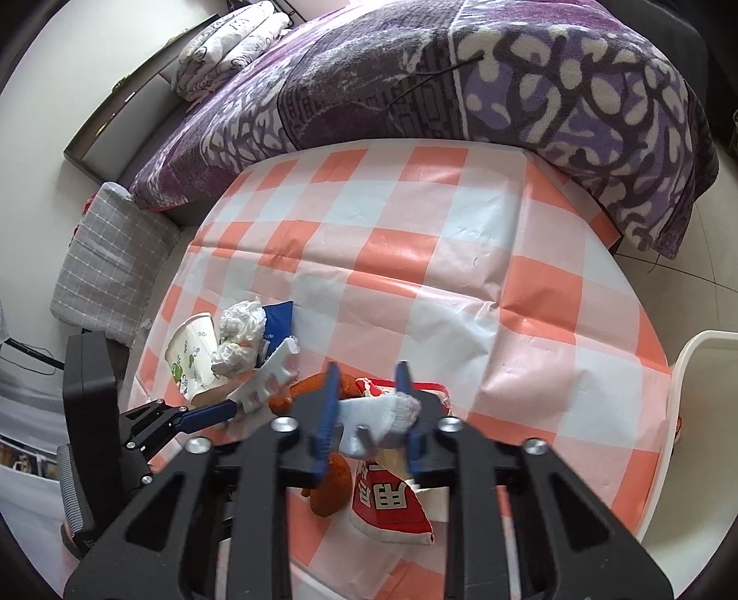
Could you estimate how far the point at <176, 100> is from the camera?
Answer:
113.3 cm.
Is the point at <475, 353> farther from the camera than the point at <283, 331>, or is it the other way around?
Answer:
The point at <283, 331>.
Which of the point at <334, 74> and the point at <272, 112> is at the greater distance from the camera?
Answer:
The point at <272, 112>.
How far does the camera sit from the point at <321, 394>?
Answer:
9.3 cm.
